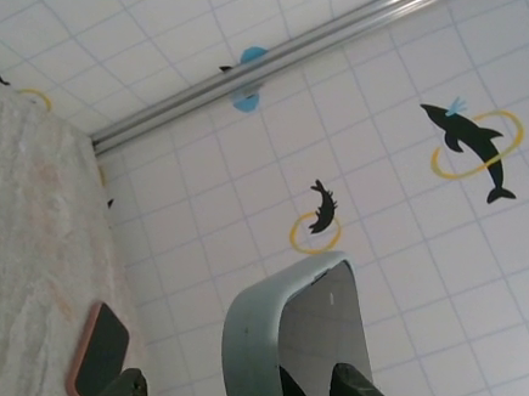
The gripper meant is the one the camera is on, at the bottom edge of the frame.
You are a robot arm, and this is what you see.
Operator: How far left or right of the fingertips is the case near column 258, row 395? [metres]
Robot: right 0.004 metres
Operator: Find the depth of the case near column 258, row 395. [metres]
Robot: about 0.091 metres
